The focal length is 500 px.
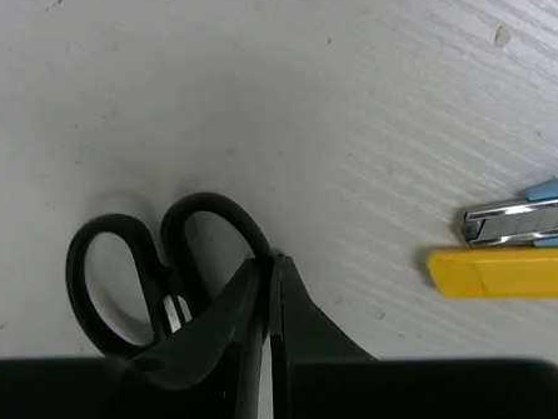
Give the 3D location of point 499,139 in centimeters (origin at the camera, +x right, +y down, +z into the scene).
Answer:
(6.0, -1.9, 13.2)

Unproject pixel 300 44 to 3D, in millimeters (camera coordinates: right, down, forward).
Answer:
(6, -45, 133)

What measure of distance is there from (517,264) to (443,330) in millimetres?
31

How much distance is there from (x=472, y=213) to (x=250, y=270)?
0.206ft

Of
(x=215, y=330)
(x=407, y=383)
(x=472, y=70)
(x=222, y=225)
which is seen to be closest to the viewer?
(x=407, y=383)

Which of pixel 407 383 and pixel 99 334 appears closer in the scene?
pixel 407 383

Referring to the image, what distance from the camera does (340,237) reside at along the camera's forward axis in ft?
0.480

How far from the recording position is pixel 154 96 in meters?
0.143

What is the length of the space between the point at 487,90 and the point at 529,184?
0.029 metres

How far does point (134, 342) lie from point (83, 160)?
6.2cm

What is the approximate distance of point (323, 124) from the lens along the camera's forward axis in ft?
0.452

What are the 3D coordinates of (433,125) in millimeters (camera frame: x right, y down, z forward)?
(42, -23, 133)

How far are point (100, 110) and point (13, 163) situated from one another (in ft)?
0.117

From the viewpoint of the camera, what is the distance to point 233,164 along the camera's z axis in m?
0.145

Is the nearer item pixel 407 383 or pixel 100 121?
pixel 407 383

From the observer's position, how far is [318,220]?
0.146m

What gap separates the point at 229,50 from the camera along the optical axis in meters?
0.136

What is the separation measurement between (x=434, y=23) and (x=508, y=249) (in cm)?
6.5

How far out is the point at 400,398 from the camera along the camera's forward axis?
0.032 metres

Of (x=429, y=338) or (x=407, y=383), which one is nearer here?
(x=407, y=383)

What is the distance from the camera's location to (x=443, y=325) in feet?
0.489

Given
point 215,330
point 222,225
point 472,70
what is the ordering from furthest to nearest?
point 222,225
point 472,70
point 215,330

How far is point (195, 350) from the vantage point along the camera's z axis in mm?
81
